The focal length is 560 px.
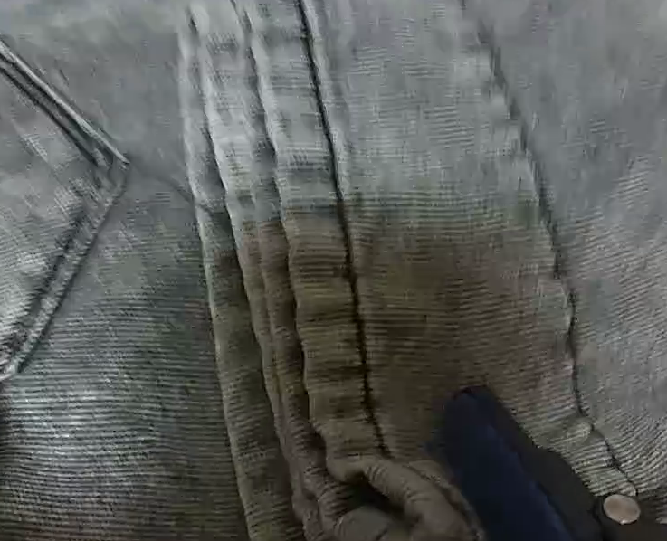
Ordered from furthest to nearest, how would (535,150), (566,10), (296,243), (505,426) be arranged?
(566,10) > (535,150) > (296,243) > (505,426)

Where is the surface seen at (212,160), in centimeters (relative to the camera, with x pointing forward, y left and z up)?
(12.9, 2.9, 2.6)

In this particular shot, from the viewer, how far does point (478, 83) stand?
0.152m

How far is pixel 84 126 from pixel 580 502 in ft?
0.448

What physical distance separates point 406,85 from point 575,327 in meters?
0.077

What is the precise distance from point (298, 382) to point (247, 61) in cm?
8.6

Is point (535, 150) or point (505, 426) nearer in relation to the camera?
point (505, 426)

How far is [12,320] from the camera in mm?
108

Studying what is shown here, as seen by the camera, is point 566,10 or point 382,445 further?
point 566,10

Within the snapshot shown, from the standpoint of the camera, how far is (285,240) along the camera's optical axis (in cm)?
12.2

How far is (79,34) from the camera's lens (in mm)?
137

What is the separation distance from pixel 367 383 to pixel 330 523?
29 millimetres

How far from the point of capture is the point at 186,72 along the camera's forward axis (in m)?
0.139

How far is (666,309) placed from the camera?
128 mm

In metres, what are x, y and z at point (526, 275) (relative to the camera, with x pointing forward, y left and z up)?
(0.128, -0.046, -0.002)

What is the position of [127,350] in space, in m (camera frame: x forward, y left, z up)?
(0.110, 0.042, -0.017)

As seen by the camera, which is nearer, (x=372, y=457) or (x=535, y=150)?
(x=372, y=457)

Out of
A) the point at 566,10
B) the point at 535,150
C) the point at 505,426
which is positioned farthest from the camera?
the point at 566,10

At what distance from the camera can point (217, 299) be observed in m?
0.117

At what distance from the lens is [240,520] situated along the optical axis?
9.9 centimetres

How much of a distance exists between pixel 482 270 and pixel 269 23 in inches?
3.51

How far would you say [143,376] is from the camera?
0.356 feet
